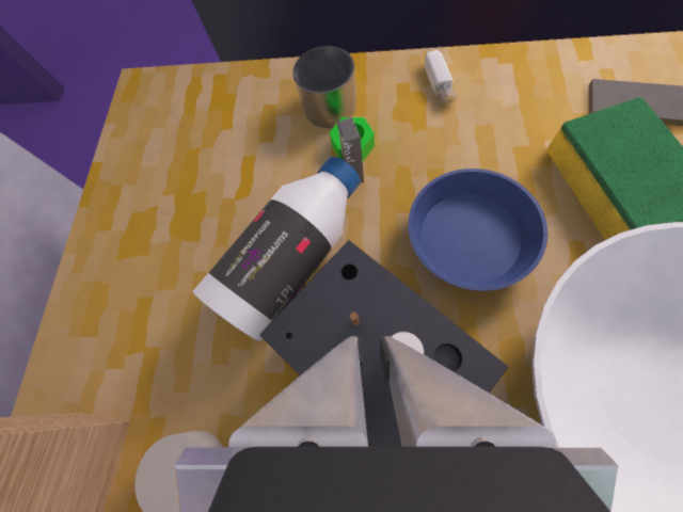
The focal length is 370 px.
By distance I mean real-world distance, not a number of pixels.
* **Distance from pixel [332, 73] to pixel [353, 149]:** 11 cm
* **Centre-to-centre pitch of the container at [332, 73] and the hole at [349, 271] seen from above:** 17 cm
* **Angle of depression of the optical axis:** 68 deg
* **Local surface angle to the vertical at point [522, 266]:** 24 deg
